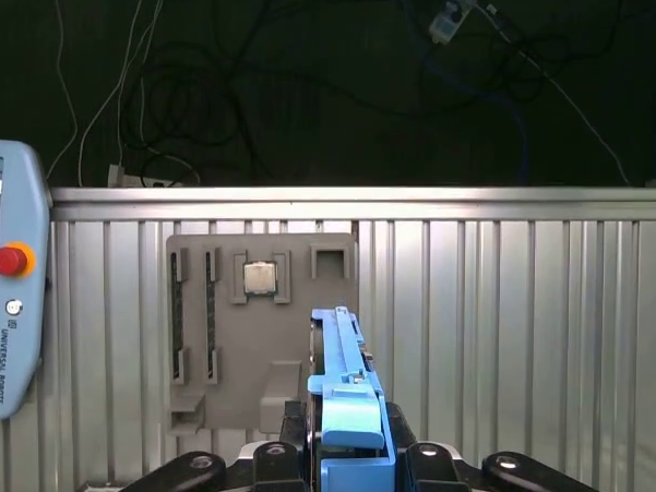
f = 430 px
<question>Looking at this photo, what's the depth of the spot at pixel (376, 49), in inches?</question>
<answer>about 52.1 inches</answer>
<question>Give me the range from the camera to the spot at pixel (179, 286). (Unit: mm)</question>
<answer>about 465 millimeters</answer>
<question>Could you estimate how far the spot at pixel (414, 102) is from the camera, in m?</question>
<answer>about 1.331 meters</answer>
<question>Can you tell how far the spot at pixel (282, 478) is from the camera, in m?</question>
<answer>about 0.095 meters</answer>
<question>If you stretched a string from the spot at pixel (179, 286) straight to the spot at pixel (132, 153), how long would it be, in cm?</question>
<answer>about 100.6 centimeters</answer>
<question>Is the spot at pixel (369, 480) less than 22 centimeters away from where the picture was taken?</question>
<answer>yep</answer>
